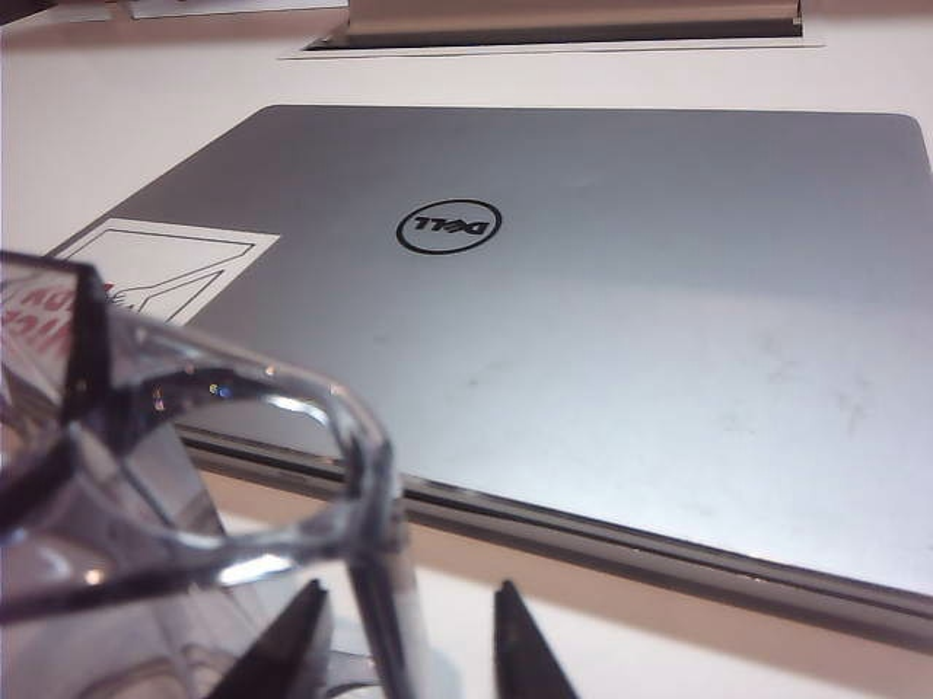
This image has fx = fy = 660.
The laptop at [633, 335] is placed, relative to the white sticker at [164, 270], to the right in this shot.
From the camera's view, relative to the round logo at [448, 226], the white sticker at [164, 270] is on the left.
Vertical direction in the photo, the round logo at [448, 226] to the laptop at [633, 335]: down.
